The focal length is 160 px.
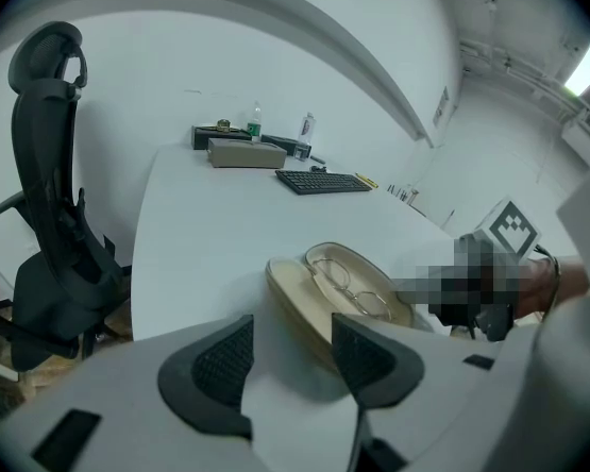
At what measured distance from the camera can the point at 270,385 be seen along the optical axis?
102 mm

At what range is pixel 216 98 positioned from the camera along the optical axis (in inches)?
20.63

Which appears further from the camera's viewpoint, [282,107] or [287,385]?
[282,107]

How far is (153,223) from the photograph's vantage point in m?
0.198

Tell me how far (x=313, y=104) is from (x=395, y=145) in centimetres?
132.7

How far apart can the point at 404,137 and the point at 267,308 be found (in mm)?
2310

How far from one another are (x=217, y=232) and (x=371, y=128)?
1.540m

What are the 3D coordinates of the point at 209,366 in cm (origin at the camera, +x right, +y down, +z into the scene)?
(-3.5, 5.3, 4.9)

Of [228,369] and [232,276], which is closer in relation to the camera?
[228,369]

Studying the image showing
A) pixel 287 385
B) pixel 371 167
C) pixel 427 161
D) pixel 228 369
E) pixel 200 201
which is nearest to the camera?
pixel 228 369

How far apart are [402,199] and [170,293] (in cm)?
286.2

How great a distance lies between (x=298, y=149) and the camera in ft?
2.355

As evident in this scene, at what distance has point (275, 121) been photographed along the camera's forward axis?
75.3 centimetres

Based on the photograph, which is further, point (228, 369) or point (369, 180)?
point (369, 180)

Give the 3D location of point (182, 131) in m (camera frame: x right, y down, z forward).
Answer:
(-0.486, -0.457, 0.533)

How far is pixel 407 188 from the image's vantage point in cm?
231.8

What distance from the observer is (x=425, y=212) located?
7.938ft

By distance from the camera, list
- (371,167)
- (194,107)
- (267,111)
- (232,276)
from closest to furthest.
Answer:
(232,276) < (194,107) < (267,111) < (371,167)

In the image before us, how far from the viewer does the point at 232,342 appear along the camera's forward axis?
0.065 m

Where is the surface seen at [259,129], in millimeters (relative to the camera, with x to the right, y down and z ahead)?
(-168, -518, 680)

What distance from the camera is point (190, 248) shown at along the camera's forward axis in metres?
0.188

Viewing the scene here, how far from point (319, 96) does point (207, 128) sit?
26.12 inches

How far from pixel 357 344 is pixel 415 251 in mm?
402
